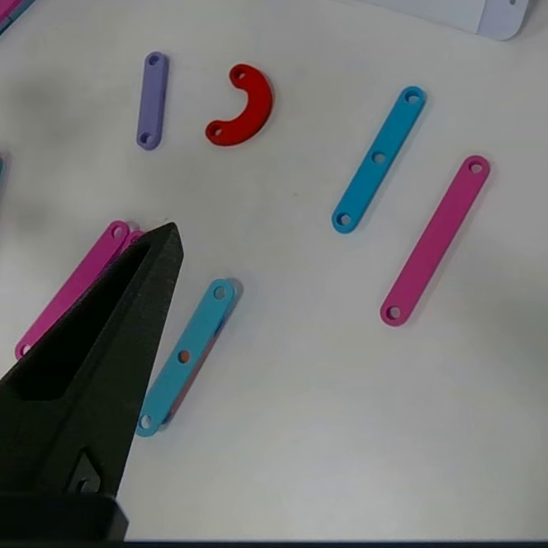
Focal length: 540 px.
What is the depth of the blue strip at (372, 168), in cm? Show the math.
Actual size ≈ 12.0 cm
Edge pixels: (338, 231), (418, 87)
Apparent size = sqrt((418 - 338)^2 + (231 - 87)^2) = 165 px
Depth = focal length * actual size / apparent size = 540 * 12.0 / 165 = 39.3 cm
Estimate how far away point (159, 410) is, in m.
0.365
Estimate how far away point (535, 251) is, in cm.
34.7
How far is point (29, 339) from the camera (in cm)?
40.7
